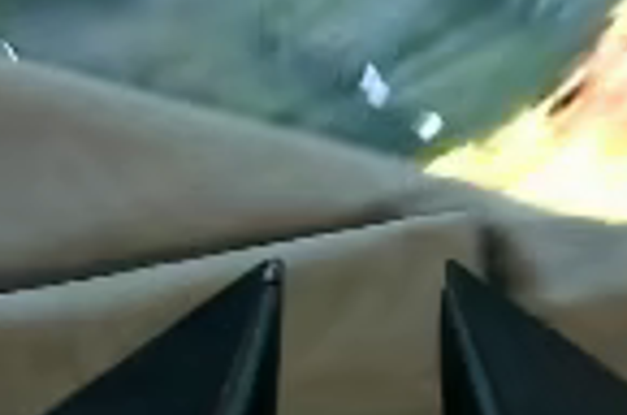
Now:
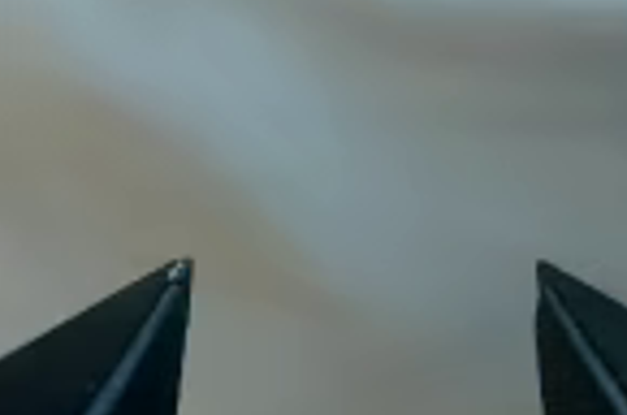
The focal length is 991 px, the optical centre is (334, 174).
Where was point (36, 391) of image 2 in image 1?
on the gripper
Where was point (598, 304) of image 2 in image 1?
on the gripper
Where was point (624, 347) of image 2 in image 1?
on the gripper
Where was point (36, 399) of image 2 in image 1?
on the gripper
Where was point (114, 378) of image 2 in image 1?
on the gripper
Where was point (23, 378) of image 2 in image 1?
on the gripper
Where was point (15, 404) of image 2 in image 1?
on the gripper
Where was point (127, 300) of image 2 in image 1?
on the gripper
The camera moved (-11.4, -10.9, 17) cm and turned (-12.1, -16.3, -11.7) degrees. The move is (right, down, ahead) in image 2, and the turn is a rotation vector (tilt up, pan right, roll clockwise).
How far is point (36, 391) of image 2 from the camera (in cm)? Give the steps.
Same point in image 1: it moves with the camera, so can't triangulate
Depth ~ 11.5 cm
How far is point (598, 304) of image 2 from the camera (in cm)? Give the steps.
Same point in image 1: it moves with the camera, so can't triangulate
Depth ~ 14.6 cm
